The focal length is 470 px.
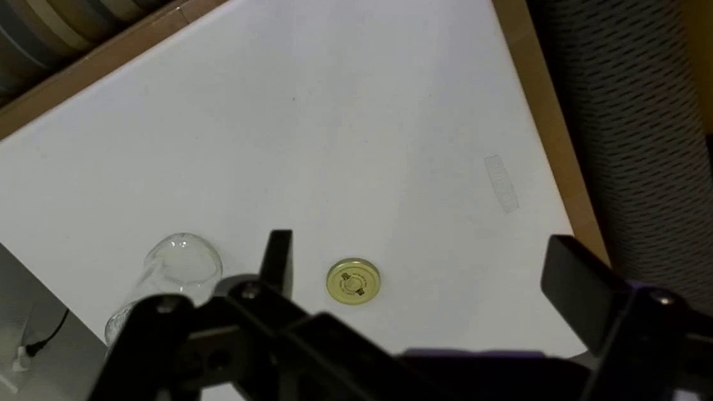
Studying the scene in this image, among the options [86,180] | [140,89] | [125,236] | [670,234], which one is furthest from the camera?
[670,234]

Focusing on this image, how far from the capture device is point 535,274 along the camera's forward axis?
1.941ft

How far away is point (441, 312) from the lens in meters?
0.617

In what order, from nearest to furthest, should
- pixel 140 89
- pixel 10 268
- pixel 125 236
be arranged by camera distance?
1. pixel 140 89
2. pixel 125 236
3. pixel 10 268

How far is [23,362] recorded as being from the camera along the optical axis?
901 millimetres

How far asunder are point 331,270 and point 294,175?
13.6 cm

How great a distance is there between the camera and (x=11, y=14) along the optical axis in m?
0.461

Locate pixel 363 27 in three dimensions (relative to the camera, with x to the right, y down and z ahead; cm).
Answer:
(0.7, -16.9, 45.2)

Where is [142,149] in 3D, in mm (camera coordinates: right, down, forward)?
(-232, -56, 494)

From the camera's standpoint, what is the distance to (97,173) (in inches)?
19.84

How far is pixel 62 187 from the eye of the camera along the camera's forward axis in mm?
509

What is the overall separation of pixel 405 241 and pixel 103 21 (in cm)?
41.1

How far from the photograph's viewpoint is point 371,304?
0.606 metres

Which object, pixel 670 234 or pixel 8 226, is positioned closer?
pixel 8 226

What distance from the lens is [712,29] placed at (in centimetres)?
59.3

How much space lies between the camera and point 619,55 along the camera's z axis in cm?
53.0

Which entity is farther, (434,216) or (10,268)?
(10,268)

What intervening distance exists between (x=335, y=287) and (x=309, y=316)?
0.498 metres

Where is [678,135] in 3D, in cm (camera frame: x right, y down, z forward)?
(38.6, -7.8, 57.6)

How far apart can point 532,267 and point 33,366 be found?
0.963 m

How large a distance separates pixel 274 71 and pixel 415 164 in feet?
0.592

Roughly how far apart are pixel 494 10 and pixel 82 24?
420 mm
